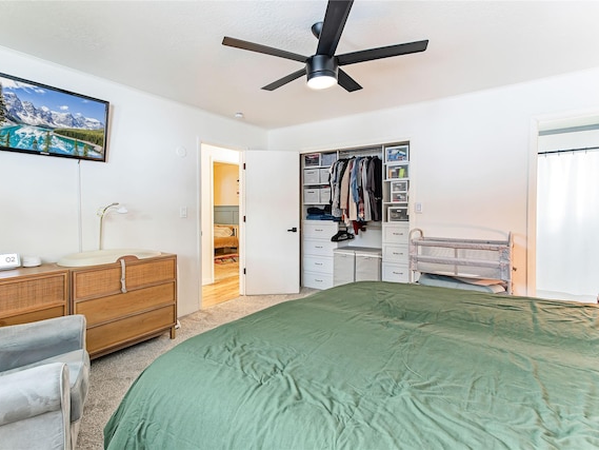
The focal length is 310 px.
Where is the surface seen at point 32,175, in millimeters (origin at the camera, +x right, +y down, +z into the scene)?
(-2033, -377, 2338)

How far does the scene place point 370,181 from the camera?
394 centimetres

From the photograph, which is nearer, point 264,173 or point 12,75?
point 12,75

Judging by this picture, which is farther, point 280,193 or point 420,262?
point 280,193

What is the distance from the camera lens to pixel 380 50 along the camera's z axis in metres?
1.74

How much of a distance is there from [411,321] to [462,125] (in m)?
2.63

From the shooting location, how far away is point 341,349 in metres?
1.12

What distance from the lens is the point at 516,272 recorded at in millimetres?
3033

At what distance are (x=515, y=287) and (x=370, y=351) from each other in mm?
2683

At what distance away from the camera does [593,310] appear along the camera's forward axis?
1.52 m

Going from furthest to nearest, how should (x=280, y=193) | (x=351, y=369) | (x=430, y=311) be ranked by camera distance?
(x=280, y=193), (x=430, y=311), (x=351, y=369)

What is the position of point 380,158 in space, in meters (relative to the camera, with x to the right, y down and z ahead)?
(1.07, -0.87, 4.09)

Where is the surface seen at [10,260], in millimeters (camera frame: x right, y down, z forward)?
(-2007, 248, 2129)

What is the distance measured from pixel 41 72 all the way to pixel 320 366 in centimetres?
298

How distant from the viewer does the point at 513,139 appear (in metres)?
3.01

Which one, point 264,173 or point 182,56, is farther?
point 264,173

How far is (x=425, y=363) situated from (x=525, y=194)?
2.71 meters

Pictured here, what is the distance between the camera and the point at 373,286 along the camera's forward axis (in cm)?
201

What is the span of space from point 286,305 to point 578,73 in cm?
324

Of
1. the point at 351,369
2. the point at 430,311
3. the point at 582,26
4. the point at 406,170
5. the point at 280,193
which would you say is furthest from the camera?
the point at 280,193

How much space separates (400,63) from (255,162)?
2.28 m

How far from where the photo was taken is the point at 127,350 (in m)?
2.58

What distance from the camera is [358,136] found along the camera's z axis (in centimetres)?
394
